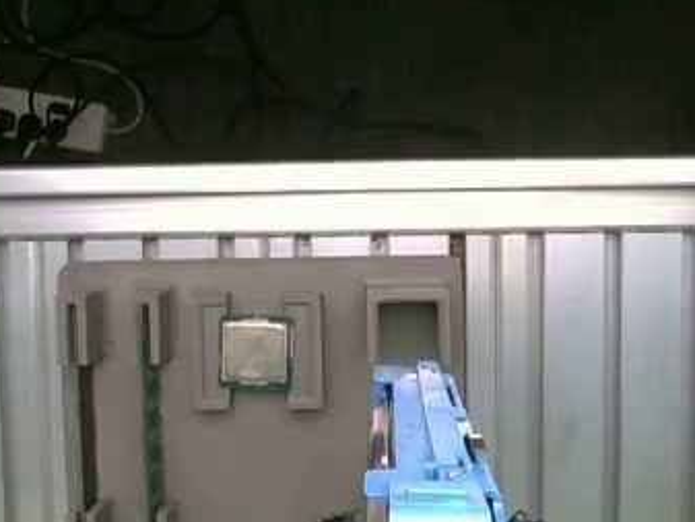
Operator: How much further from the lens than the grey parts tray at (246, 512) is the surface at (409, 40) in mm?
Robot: That's about 787mm.
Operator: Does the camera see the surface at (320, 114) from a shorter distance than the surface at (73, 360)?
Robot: no
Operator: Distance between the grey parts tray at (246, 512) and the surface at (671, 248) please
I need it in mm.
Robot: It comes to 257mm.
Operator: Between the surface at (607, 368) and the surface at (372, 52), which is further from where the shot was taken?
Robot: The farther one is the surface at (372, 52).
